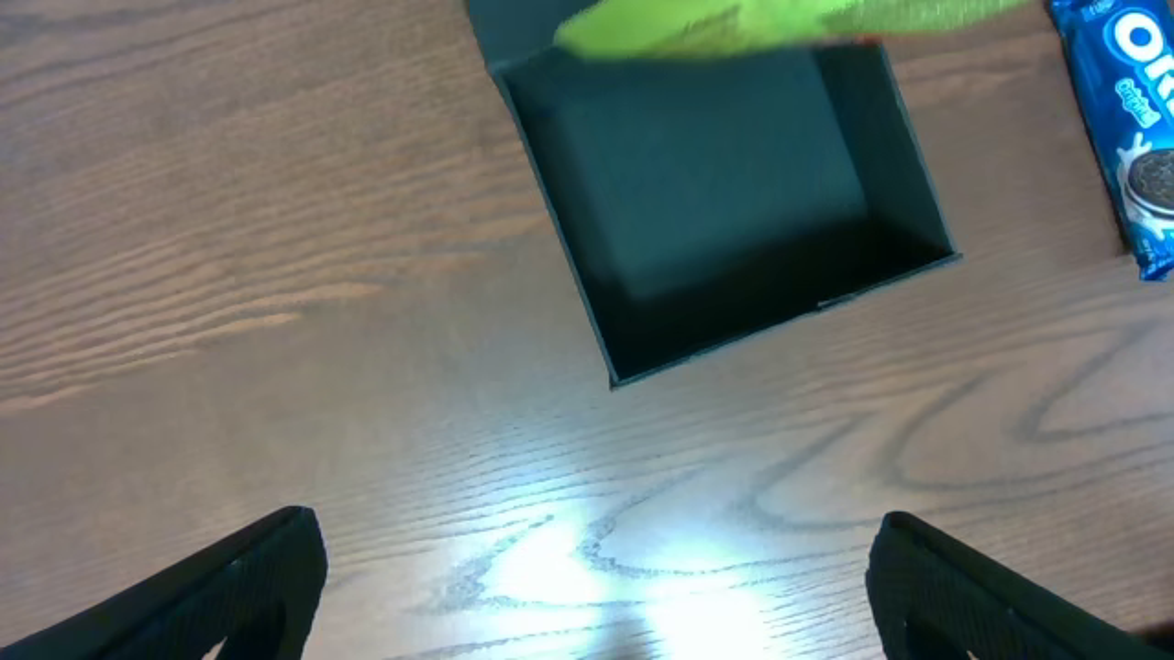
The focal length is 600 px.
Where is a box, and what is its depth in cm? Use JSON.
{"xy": [736, 184], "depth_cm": 39.1}
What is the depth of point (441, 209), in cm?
39.6
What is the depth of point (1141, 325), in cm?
38.9
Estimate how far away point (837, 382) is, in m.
0.396
